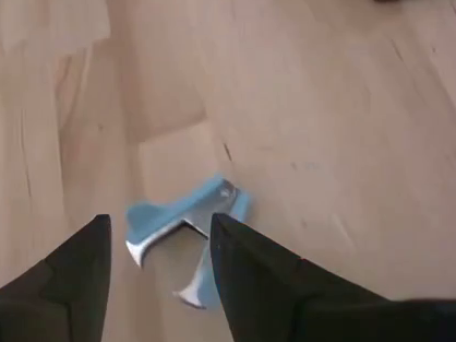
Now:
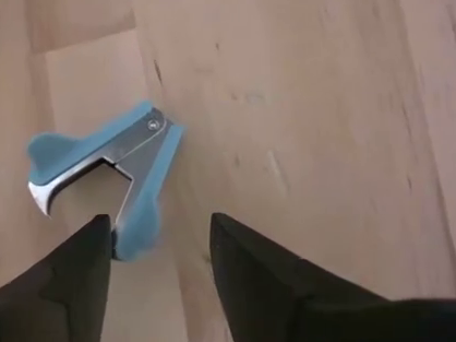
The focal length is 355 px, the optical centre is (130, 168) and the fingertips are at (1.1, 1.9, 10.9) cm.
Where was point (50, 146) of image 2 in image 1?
[143, 214]
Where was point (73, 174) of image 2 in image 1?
[161, 234]
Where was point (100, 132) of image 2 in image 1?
[182, 201]
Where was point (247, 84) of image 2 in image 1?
[305, 157]
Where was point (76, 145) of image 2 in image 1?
[163, 212]
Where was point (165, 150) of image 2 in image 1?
[235, 212]
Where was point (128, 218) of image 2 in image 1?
[205, 270]
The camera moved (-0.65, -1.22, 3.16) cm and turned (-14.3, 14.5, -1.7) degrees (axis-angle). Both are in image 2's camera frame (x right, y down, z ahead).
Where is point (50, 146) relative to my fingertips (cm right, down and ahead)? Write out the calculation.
Same point in image 1: (143, 214)
Lens distortion: small
With the camera's turn undone = (143, 214) rotated by (14.3, -14.5, 1.7) degrees = (51, 123)
Disparity in y = 123 - 146 = -23 px
Pixels from centre = 123 - 168 = -45 px
Depth = (focal length * move down - pixels from centre * move ahead) / disparity = (355 * (-1.22) - (-45) * 3.16) / (-23) = (-433.1 - (-142.2)) / (-23) = -290.9 / (-23) = 12.6 cm
Right of the camera = (x - centre x) * depth / focal length = (50 - 130) * 12.6 / 355 = -2.8 cm
Down from the camera = (y - centre y) * depth / focal length = (146 - 168) * 12.6 / 355 = -0.8 cm
From the fingertips = (right, down, depth) - fingertips = (-2.8, -0.8, 12.6) - (1.1, 1.9, 10.9) = (-3.9, -2.7, 1.7) cm
Between the fingers? no
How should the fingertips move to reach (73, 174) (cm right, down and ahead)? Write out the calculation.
Same point in image 1: (161, 234)
Lens distortion: small
With the camera's turn undone = (161, 234) rotated by (14.3, -14.5, 1.7) degrees = (70, 144)
Disparity in y = 144 - 174 = -30 px
Pixels from centre = 144 - 168 = -24 px
Depth = (focal length * move down - pixels from centre * move ahead) / disparity = (355 * (-1.22) - (-24) * 3.16) / (-30) = (-433.1 - (-75.84)) / (-30) = -357.26 / (-30) = 11.9 cm
Right of the camera = (x - centre x) * depth / focal length = (73 - 130) * 11.9 / 355 = -1.9 cm
Down from the camera = (y - centre y) * depth / focal length = (174 - 168) * 11.9 / 355 = 0.2 cm
From the fingertips = (right, down, depth) - fingertips = (-1.9, 0.2, 11.9) - (1.1, 1.9, 10.9) = (-3.0, -1.7, 1.0) cm
Between the fingers? maybe
